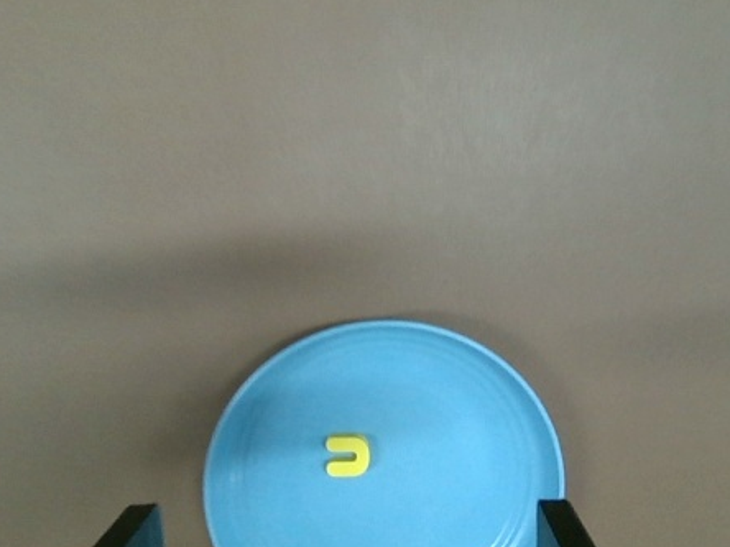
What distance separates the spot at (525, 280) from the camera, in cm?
35 cm
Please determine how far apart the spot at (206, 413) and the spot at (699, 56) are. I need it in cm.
34 cm
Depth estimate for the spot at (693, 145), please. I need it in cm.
34 cm
